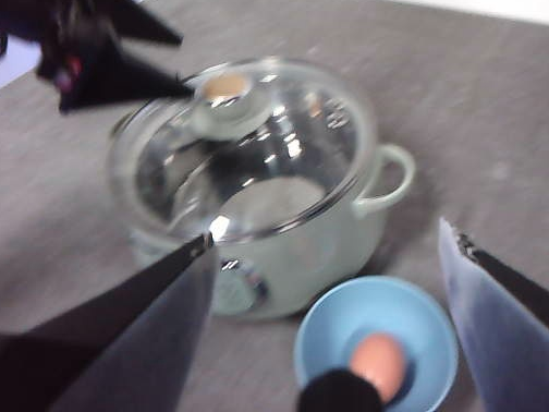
[request] If this photo were printed mirror-reversed across a two-page spread, which page would the egg near (378, 361) be on, left or right?
[reply] Left
[request] Which is nearer to bumping into the top border of the picture: the steamer or the egg near (378, 361)?
[reply] The steamer
